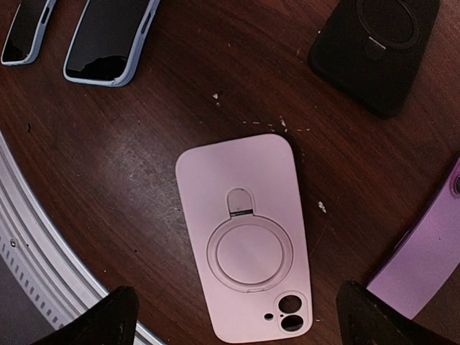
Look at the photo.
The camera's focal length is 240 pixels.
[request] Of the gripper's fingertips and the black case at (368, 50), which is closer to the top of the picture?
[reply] The black case at (368, 50)
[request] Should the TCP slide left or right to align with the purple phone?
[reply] Right
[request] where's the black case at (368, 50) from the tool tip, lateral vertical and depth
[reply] 90 millimeters right, then 108 millimeters up, then 93 millimeters forward
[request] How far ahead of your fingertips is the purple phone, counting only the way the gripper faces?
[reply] 40 millimeters
